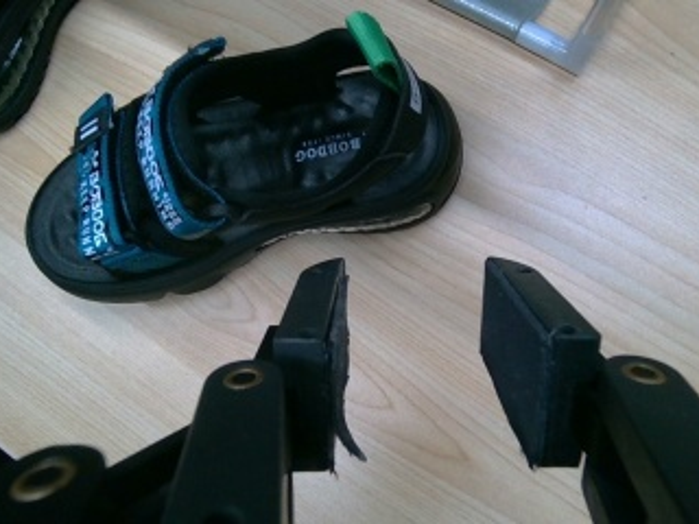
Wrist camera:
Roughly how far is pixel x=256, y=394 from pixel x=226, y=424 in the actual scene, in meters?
0.007 m
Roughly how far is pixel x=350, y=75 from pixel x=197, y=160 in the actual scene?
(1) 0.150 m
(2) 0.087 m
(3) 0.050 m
(2)
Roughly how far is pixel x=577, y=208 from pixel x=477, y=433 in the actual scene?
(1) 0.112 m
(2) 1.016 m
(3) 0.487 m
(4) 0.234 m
(1)
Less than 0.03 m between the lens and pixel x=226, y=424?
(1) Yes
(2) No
(2)
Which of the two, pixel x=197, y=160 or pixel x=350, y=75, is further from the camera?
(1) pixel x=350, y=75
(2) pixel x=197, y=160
(1)
